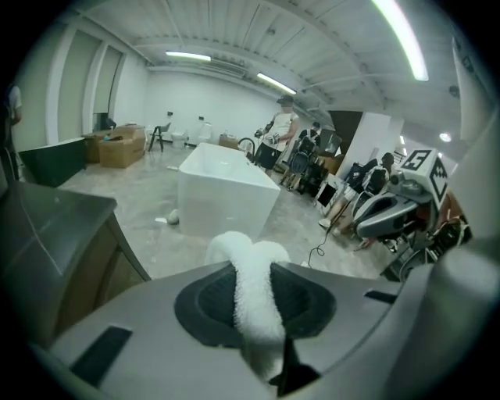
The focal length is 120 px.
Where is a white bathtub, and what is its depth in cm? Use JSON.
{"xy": [224, 194], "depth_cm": 81.1}
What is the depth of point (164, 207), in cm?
100.8
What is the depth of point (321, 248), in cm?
140.1
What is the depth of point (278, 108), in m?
3.526
